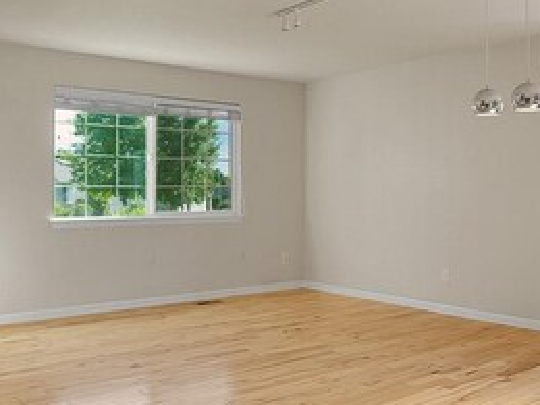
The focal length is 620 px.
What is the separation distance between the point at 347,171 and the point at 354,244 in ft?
2.85

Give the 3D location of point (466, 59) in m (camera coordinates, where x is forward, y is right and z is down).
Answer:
(5.76, 1.91, -1.40)

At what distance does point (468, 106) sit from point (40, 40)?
4.00 meters

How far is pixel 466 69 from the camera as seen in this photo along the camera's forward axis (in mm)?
5766

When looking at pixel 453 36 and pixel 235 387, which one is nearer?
pixel 235 387

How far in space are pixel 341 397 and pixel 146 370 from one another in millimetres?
1507

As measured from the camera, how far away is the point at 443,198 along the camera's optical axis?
19.9ft

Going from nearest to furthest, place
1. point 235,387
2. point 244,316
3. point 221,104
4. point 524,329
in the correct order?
point 235,387 < point 524,329 < point 244,316 < point 221,104

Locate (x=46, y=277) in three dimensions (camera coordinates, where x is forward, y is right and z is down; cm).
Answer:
(658, -204, 71)

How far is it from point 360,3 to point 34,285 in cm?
414

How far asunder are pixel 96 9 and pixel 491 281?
13.2 ft

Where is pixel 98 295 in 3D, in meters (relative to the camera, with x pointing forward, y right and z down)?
(6.85, -1.65, 0.94)

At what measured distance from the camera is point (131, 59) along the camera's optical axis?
6902 millimetres

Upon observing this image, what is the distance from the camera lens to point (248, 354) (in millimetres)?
4885

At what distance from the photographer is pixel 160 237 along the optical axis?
715 cm

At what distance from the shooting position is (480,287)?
568 cm

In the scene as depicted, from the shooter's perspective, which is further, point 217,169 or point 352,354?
point 217,169

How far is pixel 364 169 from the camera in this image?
23.3 ft

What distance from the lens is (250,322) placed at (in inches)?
237

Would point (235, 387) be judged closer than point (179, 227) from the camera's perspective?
Yes

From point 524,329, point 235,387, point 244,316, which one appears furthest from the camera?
point 244,316

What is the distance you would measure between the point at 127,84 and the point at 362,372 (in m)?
4.17

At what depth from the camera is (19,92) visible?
6.45 meters
